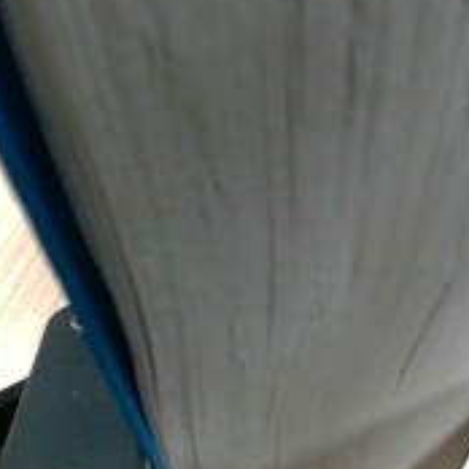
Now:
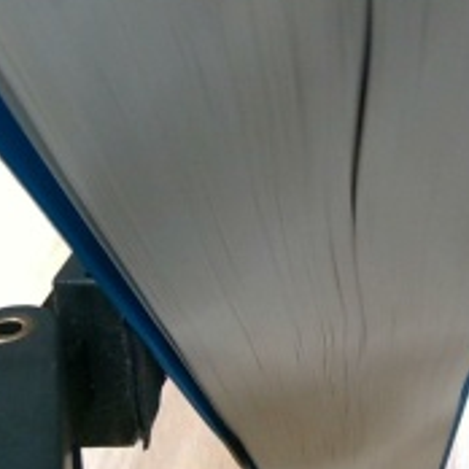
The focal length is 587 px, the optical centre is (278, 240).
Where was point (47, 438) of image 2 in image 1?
on the gripper
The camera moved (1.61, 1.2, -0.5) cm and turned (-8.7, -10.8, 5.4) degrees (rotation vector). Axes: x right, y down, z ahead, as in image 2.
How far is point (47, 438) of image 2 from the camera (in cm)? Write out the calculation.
Match in image 1: it moves with the camera, so can't triangulate
Depth by eye ≈ 5.7 cm
